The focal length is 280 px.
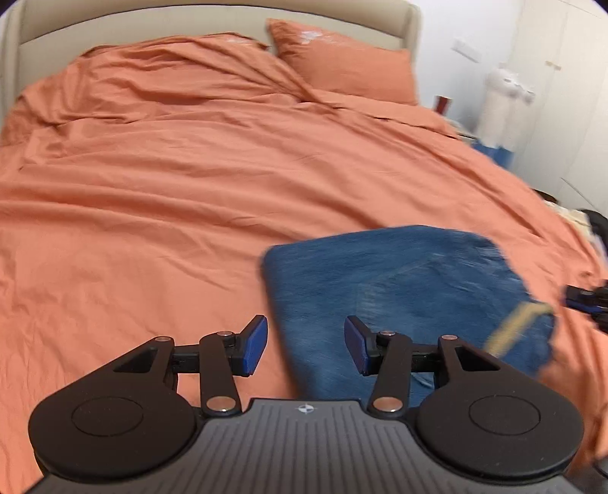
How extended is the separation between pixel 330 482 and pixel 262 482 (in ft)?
0.040

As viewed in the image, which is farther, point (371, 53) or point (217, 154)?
point (371, 53)

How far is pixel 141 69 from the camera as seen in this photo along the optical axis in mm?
554

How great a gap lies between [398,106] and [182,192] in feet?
2.937

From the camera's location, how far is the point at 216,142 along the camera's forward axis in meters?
0.479

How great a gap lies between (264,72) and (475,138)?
1.491 meters

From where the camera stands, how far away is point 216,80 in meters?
0.637

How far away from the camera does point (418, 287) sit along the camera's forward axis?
10.42 inches

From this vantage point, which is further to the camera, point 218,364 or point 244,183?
point 244,183

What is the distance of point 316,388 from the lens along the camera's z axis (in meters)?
0.193

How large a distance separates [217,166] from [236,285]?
0.223m

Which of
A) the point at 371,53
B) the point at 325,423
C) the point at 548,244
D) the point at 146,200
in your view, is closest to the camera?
the point at 325,423

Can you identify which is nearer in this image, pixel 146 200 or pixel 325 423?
pixel 325 423

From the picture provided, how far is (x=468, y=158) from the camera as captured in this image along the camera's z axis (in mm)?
736

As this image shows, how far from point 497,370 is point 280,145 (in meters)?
0.501

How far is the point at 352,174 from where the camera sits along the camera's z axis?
0.453 metres

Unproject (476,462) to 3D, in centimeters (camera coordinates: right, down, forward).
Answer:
(3.4, 4.1, 3.6)

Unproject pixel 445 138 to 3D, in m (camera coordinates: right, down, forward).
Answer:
(0.496, -0.403, 0.855)

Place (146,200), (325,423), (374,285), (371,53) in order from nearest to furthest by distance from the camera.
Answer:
(325,423), (374,285), (146,200), (371,53)

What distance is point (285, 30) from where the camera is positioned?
32.33 inches

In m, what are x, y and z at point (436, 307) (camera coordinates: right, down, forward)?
(0.124, 0.052, 0.244)

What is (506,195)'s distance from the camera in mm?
541

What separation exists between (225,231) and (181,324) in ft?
0.422
